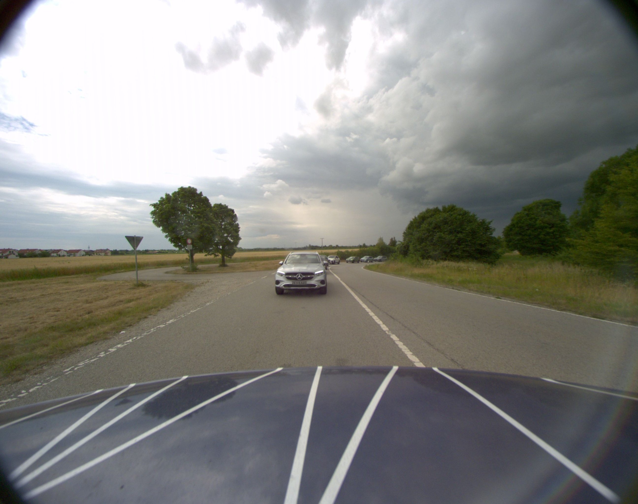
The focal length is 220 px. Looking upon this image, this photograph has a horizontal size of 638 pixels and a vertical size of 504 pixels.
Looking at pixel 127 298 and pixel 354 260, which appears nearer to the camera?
pixel 127 298

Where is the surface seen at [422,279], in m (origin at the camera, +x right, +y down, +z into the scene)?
(6.79, 1.67, 14.89)

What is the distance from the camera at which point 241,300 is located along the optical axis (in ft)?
26.6

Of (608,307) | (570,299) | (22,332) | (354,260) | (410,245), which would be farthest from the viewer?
(354,260)

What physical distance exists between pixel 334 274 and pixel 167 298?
11471 mm

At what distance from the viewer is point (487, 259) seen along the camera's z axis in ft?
75.4

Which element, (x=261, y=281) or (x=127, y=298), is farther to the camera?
(x=261, y=281)

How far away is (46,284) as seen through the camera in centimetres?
1529

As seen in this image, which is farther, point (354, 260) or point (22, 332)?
point (354, 260)

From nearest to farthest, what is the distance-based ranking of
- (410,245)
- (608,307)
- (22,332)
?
(22,332) < (608,307) < (410,245)

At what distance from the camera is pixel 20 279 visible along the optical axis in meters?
16.8

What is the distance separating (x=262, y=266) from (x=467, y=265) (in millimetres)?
21776

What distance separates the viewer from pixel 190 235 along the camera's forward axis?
2303 cm

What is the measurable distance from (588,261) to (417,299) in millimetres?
9123

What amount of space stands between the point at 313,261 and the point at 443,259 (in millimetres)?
19370

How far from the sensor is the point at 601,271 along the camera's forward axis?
33.2 ft

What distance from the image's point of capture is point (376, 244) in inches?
3062

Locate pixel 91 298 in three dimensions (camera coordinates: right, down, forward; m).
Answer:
(-9.58, 1.86, 9.40)

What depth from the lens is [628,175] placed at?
9.62 metres

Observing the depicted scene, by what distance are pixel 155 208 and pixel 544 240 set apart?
2252 inches

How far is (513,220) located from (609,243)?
124ft

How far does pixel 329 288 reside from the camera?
10350mm

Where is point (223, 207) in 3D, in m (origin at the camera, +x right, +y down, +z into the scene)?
(-12.38, -5.99, 28.67)
